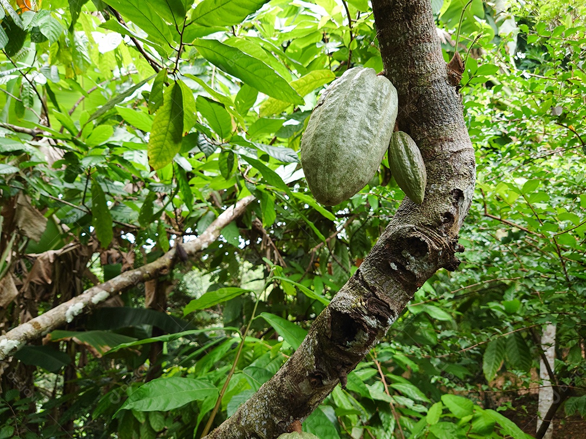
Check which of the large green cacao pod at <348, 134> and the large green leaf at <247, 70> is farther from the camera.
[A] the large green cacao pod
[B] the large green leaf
B
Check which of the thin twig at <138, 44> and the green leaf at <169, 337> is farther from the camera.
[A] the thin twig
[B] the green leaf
B
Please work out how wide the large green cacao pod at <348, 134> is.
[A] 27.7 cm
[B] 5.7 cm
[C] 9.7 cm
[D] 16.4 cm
C
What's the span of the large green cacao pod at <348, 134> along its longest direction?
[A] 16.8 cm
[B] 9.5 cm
A
